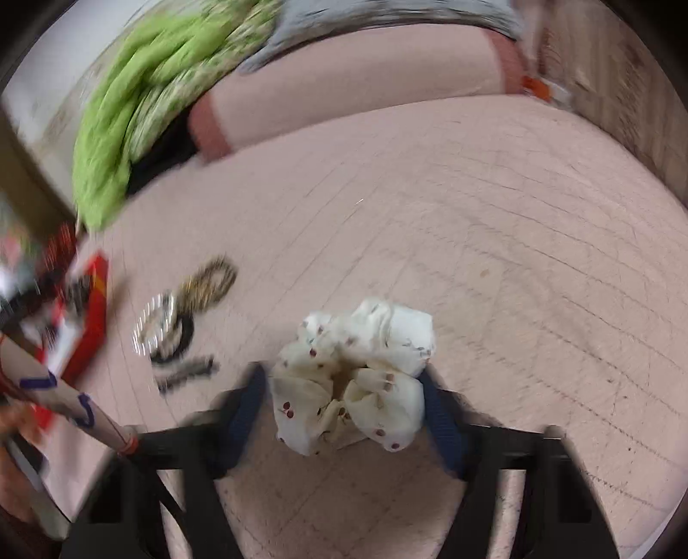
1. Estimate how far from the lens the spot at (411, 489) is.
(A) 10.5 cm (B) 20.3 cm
(A)
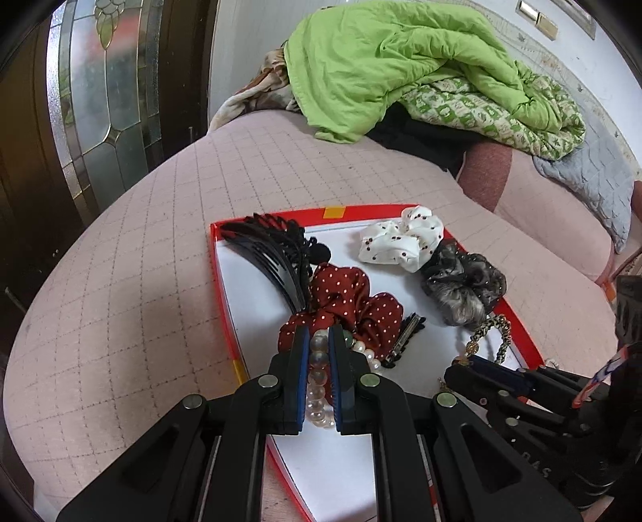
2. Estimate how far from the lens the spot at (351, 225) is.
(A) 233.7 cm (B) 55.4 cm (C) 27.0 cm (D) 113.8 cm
(C)
